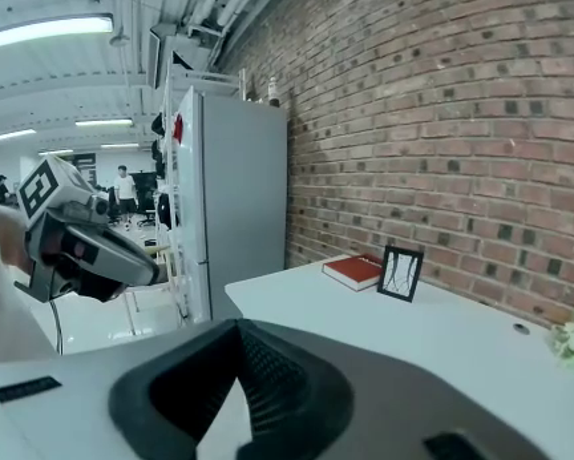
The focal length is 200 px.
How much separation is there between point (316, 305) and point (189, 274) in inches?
34.48

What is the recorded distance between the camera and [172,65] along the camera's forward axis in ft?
3.400

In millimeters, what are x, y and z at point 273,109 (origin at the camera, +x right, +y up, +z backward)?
(-56, 675, -1030)

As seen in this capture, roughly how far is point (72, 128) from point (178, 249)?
437.5 centimetres

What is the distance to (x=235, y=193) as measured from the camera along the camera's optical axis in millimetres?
981

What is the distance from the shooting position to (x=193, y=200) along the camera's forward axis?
86.8 cm

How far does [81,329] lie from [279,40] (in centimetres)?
268.8

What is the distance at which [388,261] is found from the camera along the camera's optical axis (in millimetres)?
606

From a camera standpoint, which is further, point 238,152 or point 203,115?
point 238,152

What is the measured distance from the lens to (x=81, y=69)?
1485 mm

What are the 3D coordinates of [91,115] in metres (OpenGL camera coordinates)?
(-3.955, 2.476, -2.564)

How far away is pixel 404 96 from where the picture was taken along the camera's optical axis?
64.8 cm

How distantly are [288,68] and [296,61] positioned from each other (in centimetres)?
8.2

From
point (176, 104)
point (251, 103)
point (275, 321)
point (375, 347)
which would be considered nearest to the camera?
point (375, 347)

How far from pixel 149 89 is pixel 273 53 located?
3.151m

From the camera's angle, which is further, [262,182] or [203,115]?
[262,182]

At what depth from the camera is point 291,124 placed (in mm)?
1165

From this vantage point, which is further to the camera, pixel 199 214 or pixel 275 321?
pixel 199 214

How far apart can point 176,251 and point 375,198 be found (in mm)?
1258

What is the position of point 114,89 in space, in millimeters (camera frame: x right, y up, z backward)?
(-3004, 2638, -2334)

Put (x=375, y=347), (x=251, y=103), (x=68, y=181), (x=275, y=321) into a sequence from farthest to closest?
(x=251, y=103)
(x=275, y=321)
(x=375, y=347)
(x=68, y=181)

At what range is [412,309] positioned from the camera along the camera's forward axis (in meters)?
0.540

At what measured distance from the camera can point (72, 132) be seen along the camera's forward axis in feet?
7.882
